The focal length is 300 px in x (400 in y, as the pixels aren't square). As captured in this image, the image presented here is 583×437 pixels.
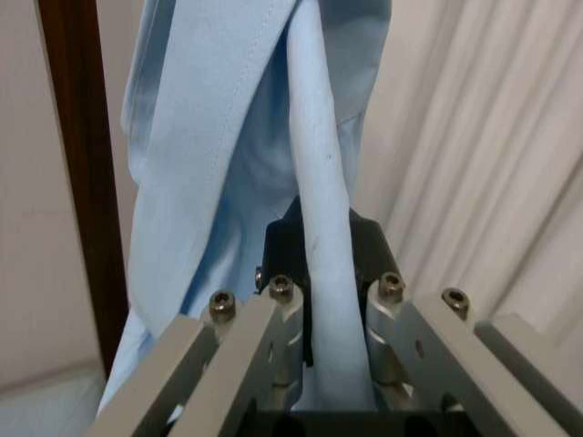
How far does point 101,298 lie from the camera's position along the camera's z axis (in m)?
0.444

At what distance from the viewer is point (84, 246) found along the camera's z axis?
39.9cm

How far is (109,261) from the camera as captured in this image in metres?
0.427

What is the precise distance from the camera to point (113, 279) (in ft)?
1.454
